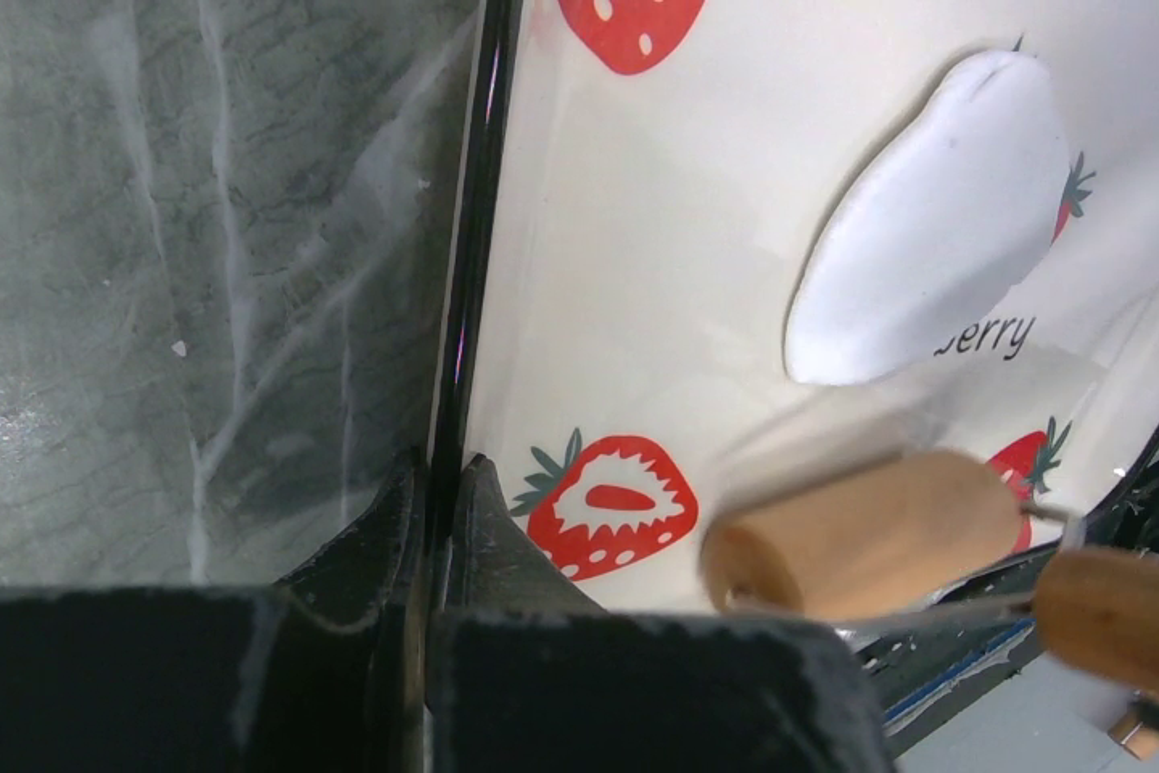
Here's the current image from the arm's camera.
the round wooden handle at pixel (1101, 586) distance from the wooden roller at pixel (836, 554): 5.7 centimeters.
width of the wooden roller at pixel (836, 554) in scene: 4.0 centimeters.
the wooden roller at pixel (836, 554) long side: 10.1 centimeters.
